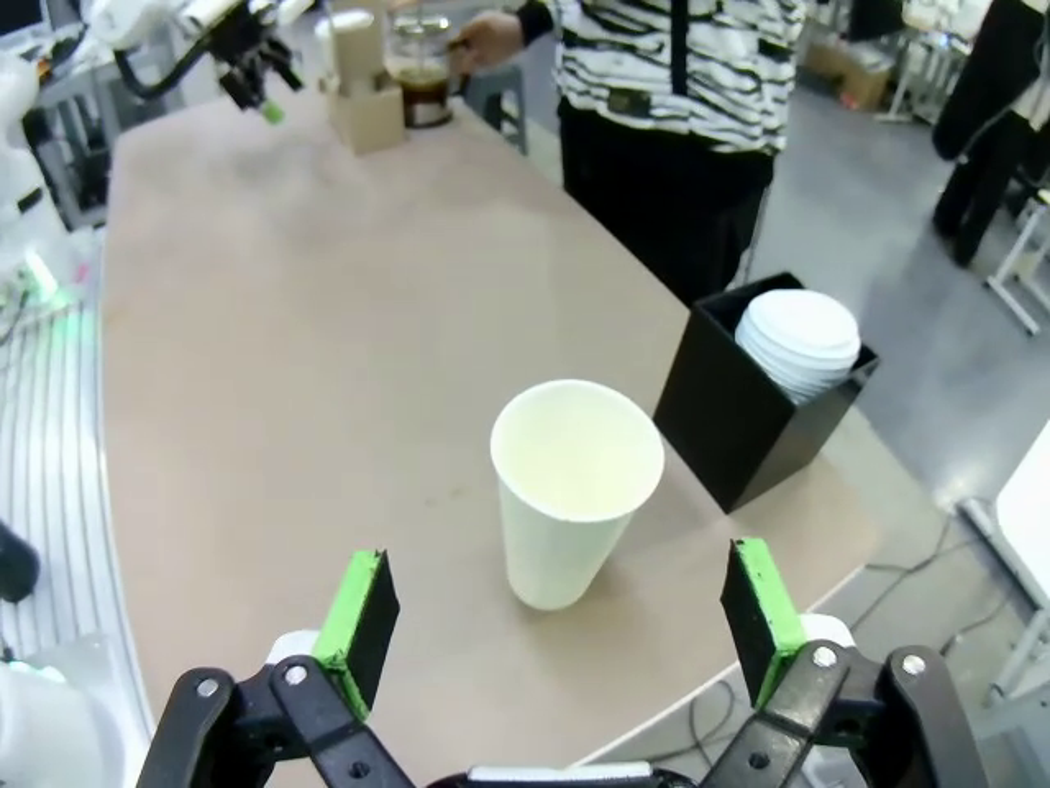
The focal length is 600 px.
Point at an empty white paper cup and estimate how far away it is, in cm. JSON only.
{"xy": [573, 493], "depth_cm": 37.8}
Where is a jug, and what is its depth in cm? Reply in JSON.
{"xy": [424, 81], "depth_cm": 80.5}
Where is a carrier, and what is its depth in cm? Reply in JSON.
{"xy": [371, 105], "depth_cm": 74.6}
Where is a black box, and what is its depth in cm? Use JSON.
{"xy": [724, 409], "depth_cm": 42.7}
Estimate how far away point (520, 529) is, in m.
0.314
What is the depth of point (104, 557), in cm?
52.9
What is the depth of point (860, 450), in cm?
160.2
